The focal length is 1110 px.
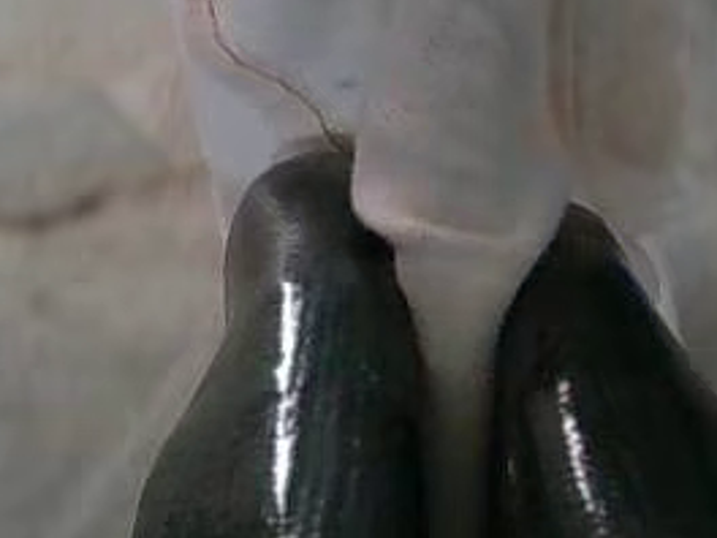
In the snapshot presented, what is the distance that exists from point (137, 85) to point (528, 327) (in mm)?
792

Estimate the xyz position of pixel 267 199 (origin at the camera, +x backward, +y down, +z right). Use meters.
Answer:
(-0.075, -0.005, -0.006)

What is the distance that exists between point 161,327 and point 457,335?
0.71m

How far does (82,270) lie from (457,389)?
73.3cm

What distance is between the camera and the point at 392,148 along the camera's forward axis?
68 millimetres

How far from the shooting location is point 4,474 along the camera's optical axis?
28.26 inches

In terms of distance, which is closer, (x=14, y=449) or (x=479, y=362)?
(x=479, y=362)

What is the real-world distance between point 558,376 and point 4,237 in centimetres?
76.2

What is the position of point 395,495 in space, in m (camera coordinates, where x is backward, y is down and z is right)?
(-0.060, 0.012, 0.002)

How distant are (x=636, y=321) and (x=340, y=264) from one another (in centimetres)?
1.8

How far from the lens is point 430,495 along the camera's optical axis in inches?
2.73

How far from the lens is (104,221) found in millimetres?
786

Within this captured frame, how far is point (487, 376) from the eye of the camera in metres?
0.07

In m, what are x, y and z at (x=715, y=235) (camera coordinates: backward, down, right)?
(-0.822, -0.026, 0.269)

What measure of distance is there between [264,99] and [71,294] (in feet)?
2.30

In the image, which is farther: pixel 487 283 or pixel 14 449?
pixel 14 449

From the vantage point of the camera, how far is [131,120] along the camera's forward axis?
0.81 metres

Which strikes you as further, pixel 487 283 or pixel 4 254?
pixel 4 254

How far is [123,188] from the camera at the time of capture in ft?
2.61

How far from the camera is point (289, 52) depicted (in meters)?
0.09

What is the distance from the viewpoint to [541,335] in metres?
0.07
